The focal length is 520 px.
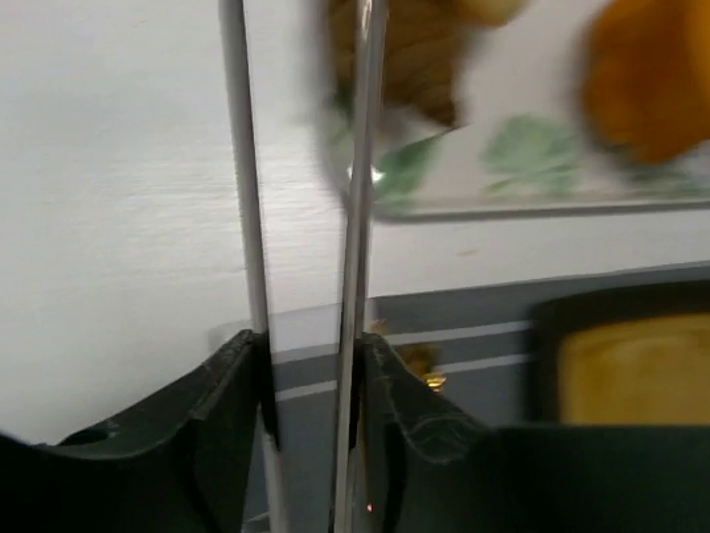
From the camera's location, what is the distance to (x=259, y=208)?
11.49 inches

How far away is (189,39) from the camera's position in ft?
0.93

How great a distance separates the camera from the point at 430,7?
26.7cm

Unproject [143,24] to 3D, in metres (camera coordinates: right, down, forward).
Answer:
(-0.114, -0.130, 0.277)

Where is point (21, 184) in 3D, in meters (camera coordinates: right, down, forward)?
(-0.168, -0.042, 0.253)

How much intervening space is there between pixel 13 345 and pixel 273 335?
0.426 feet

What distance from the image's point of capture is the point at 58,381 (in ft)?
0.83

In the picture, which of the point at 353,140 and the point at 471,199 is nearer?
the point at 353,140

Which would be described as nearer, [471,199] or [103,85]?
[103,85]

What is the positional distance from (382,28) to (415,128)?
73 mm

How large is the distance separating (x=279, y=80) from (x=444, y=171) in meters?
0.11

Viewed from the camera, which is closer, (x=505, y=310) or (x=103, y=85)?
(x=103, y=85)

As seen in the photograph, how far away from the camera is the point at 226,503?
0.10m

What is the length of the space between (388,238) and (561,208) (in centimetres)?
12.7

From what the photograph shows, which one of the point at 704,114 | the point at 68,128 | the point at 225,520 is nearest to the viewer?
the point at 225,520

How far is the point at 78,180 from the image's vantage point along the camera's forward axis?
26.2 centimetres

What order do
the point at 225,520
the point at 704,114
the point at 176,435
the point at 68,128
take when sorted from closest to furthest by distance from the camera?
1. the point at 176,435
2. the point at 225,520
3. the point at 68,128
4. the point at 704,114

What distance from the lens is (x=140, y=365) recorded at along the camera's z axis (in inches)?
10.49

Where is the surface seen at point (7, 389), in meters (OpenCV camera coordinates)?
(-0.173, 0.061, 0.246)

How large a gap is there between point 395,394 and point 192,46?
0.843ft

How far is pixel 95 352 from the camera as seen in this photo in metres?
0.26

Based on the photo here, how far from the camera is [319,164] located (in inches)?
11.97

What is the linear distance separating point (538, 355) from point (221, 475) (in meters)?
0.26
